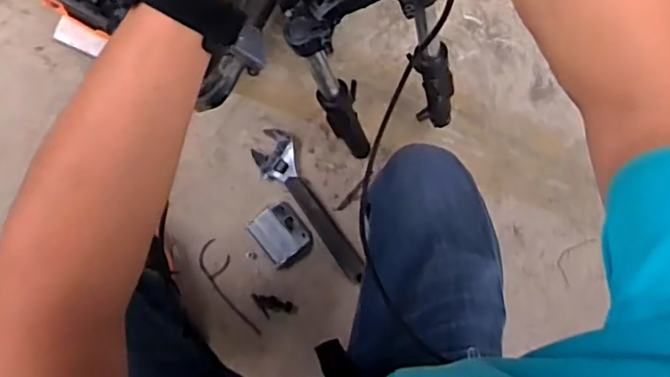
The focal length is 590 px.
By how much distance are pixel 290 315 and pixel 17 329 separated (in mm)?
670

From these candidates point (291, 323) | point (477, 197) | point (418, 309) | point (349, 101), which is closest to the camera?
point (418, 309)

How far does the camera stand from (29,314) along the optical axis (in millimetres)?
297

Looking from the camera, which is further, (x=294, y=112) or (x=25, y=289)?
(x=294, y=112)

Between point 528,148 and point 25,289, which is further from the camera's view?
point 528,148

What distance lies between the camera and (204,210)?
0.98 m

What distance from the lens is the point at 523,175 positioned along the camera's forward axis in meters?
1.00

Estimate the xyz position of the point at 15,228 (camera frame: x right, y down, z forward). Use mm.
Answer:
(-165, 21, 306)

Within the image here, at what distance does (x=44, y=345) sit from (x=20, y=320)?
18mm

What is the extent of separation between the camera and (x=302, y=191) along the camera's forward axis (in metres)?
0.97

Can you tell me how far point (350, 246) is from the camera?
968 millimetres

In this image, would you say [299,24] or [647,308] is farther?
[299,24]

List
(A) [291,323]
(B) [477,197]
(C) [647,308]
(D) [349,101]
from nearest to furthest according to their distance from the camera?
(C) [647,308], (B) [477,197], (D) [349,101], (A) [291,323]

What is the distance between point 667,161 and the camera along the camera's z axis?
311 millimetres

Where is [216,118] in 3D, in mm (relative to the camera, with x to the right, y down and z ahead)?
(-197, -117, 991)

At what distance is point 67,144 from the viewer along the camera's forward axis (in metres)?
0.31

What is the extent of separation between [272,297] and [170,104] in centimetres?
65.1

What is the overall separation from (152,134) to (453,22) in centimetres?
81.5

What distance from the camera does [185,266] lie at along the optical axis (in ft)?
3.10

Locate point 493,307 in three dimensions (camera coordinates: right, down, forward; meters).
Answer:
(0.175, 0.131, 0.656)

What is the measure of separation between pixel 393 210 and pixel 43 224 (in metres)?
0.49

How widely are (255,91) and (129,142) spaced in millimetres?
682

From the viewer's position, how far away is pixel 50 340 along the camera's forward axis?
0.30 m
